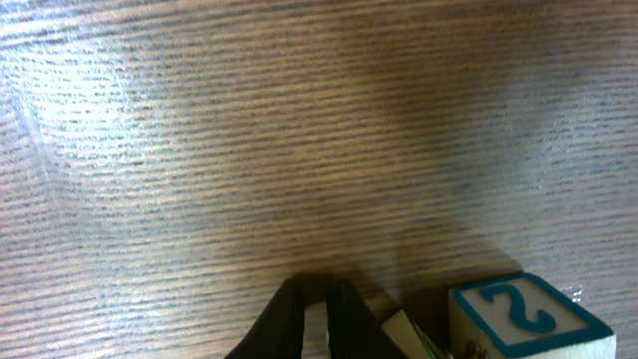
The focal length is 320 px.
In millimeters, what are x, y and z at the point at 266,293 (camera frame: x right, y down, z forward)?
(-16, 34, 96)

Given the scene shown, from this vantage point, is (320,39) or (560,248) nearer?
(320,39)

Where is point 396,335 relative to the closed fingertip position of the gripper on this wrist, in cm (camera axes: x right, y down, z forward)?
(2.4, 1.3, 0.2)

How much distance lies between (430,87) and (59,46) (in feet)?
0.29

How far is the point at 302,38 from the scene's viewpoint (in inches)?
3.10

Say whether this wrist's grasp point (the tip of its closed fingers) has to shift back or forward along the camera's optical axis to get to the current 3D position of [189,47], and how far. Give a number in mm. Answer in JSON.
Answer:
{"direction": "back", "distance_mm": 19}

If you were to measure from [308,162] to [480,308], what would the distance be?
66 mm

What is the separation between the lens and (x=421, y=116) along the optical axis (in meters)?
0.09

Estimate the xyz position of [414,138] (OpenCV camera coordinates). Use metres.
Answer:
(0.026, -0.012, 0.089)

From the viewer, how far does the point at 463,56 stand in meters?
0.09

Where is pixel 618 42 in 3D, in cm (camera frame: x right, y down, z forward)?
(8.2, -3.8, 8.8)

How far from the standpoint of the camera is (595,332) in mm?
78

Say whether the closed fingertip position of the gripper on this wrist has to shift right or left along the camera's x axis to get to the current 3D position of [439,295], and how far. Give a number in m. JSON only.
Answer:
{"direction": "right", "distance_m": 0.039}

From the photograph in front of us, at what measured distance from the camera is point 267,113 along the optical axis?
83mm

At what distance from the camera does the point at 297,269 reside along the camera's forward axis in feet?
0.31

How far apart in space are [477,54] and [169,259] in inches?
3.95

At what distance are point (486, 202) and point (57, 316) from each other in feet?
0.42

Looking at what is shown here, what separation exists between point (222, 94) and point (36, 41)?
42 mm

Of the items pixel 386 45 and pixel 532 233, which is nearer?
pixel 386 45

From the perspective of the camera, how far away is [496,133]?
91 mm

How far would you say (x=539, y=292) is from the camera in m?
0.10

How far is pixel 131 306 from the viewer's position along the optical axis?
0.303 feet

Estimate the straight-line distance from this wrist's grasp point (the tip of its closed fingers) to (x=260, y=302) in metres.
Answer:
0.02

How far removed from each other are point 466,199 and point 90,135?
103mm
